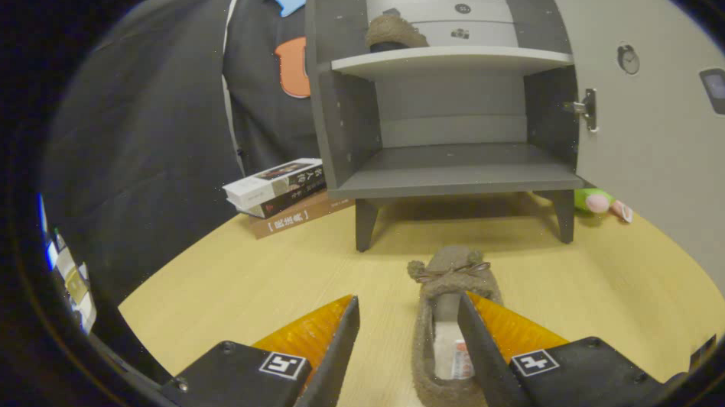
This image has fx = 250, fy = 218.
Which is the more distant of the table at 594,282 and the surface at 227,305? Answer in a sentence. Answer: The surface at 227,305 sits farther back.
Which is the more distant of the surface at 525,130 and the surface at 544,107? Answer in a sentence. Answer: The surface at 525,130 sits farther back.
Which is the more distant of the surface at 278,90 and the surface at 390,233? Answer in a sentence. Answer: The surface at 278,90 sits farther back.
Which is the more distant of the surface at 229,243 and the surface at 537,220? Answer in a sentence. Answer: The surface at 229,243 sits farther back.
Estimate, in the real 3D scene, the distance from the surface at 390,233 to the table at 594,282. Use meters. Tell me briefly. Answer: Best guess: 0.391 m.
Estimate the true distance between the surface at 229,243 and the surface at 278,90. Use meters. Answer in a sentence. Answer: They're about 0.698 m apart.
